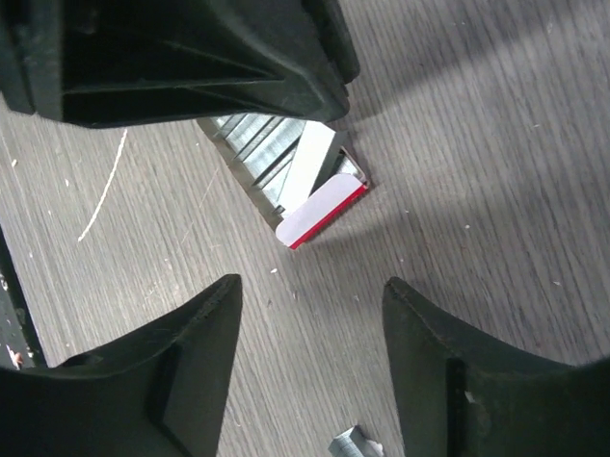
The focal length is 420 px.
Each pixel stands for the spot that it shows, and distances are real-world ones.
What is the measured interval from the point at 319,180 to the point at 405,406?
0.258 ft

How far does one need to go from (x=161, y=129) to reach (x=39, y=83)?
0.387ft

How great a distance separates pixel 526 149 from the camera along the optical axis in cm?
12.9

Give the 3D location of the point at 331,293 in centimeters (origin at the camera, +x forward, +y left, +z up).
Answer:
(16.5, -1.0, -2.6)

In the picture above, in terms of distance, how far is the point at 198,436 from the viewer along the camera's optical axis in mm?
97

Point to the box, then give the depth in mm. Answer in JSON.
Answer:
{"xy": [323, 204], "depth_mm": 149}

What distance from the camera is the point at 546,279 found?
5.17 inches

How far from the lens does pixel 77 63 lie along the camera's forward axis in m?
0.08

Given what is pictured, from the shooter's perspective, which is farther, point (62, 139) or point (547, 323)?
point (62, 139)

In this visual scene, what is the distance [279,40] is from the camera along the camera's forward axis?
78mm

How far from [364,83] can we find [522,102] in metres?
0.05

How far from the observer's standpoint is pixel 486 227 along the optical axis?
13.7cm

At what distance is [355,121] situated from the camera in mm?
151

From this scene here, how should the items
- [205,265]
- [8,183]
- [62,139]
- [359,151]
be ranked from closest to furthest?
[359,151] < [205,265] < [62,139] < [8,183]

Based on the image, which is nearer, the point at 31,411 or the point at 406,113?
the point at 31,411

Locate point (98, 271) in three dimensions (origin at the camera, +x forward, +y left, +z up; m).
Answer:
(0.221, 0.108, -0.023)

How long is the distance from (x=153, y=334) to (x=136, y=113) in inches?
2.11

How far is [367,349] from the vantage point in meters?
0.16
